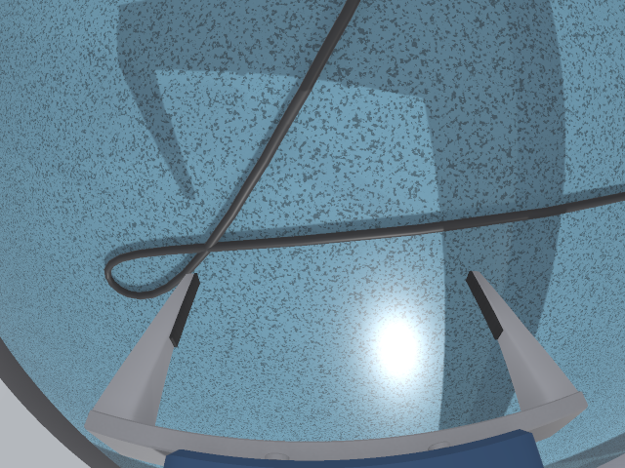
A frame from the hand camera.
Prompt: Does the end effector need a leftward or rightward shift to align with pixel <294, 70>? Tell me briefly.
Response: It's left for pixel <294, 70>.

Prompt: How far ahead of the fingertips, along the approach axis, is pixel <141, 191>? [inches] Tell me briefly.
Response: 1.2 inches or so.

Prompt: left shift needed to align gripper with pixel <24, 211>?
Response: yes

Prompt: Along the gripper's axis, how far is pixel <294, 70> ahead of the jaws? [inches] Tell me briefly.
Response: 1.1 inches in the pointing direction.

Prompt: lateral delta fingertips to pixel <141, 191>
[inches] Tell me briefly.
Response: It comes to 3.5 inches to the left.

